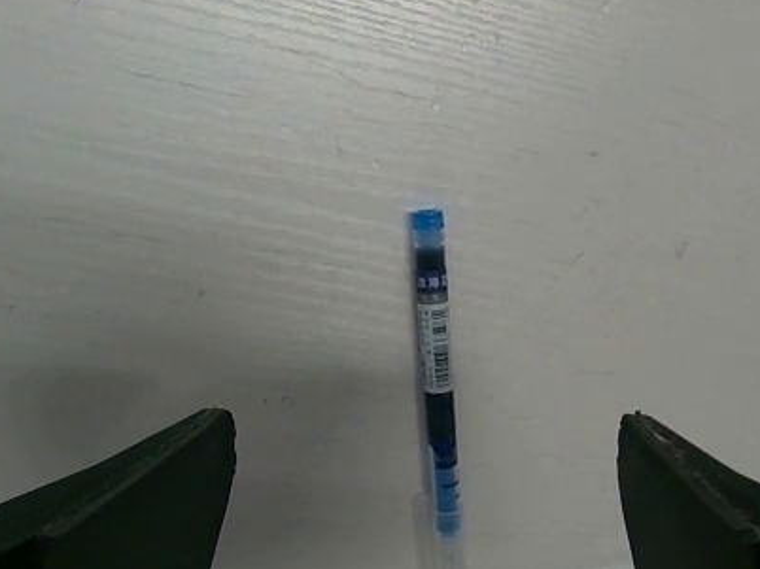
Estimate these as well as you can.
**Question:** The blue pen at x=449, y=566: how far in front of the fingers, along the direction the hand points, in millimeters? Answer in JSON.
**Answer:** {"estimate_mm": 27}

